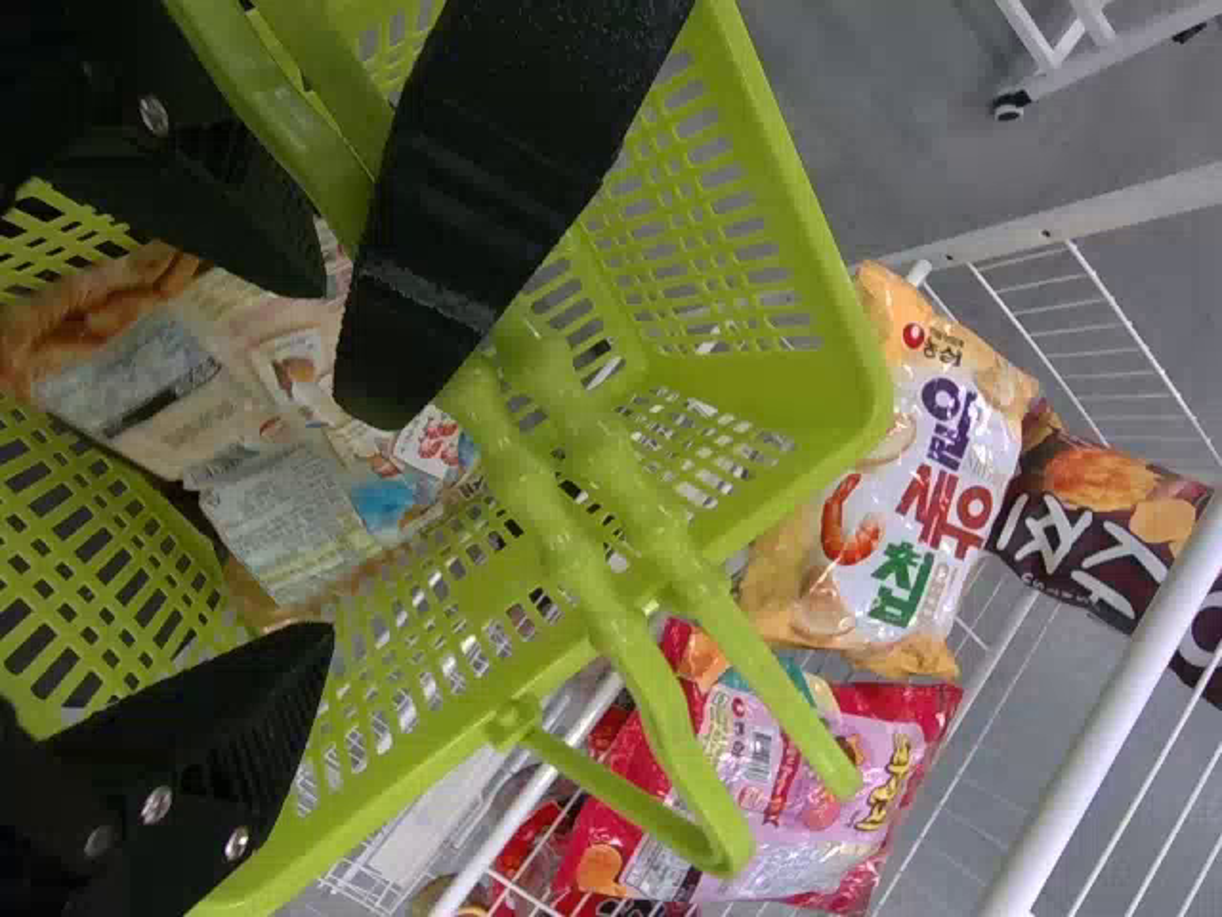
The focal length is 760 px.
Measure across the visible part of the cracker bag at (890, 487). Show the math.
Real size ≈ 25.7 cm
Edge pixels: (841, 649), (942, 317)
Apparent size = √((942 − 841)² + (649 − 317)²) = 347 px
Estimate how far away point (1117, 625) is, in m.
0.544
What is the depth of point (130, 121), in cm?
10.4
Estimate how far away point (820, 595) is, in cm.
48.7
